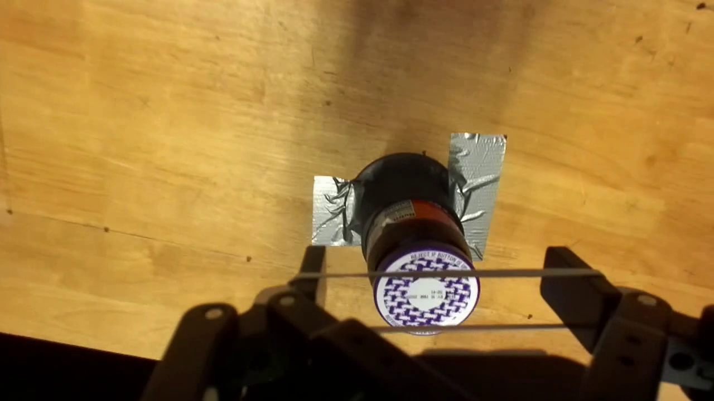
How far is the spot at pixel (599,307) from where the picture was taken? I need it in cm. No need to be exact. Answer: ~13 cm
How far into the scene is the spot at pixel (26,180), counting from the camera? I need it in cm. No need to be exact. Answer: ~36 cm
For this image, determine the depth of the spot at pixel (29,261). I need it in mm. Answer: ~394 mm
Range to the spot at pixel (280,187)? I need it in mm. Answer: ~366 mm
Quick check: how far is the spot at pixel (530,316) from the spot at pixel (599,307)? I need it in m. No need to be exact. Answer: ~0.33 m
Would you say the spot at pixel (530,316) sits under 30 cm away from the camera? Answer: Nope
